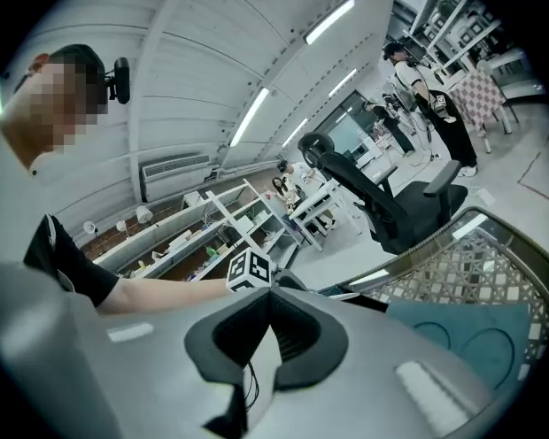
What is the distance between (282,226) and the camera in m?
2.916

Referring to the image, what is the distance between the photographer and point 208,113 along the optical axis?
5.509 feet

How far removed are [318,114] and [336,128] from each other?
2.866 feet

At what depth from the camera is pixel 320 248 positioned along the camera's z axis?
207.3cm

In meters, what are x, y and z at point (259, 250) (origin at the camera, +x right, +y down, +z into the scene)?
(-0.239, 0.517, 2.147)

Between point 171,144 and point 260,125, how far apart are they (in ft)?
7.190

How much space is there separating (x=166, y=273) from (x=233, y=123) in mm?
2925

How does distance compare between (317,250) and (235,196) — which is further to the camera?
(235,196)

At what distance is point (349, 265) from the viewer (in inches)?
52.91

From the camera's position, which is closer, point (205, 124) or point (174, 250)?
point (174, 250)

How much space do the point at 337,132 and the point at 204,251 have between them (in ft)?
17.773

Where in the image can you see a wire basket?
[447, 239]

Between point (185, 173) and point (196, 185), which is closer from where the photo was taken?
point (185, 173)

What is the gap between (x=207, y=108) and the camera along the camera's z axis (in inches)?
62.11

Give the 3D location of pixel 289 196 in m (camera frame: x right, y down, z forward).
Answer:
(0.328, -0.478, 2.789)

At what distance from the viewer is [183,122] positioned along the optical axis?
1.483 m

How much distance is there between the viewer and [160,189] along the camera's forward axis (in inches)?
71.73

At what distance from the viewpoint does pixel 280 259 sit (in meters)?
2.630
